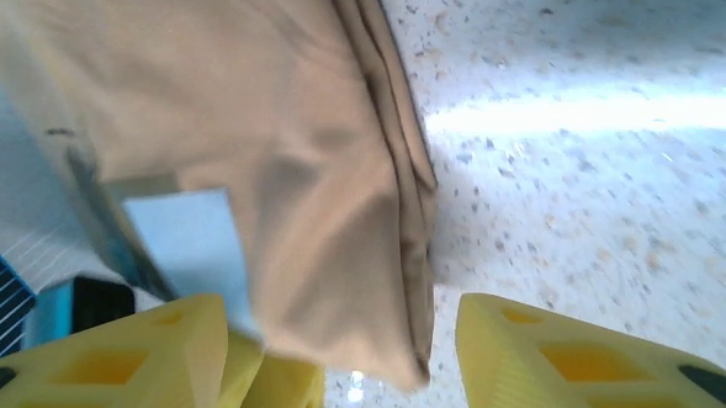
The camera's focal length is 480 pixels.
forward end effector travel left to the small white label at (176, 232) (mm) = 68
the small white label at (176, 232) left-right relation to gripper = left
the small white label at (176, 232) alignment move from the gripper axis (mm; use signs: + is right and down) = (-57, 33)
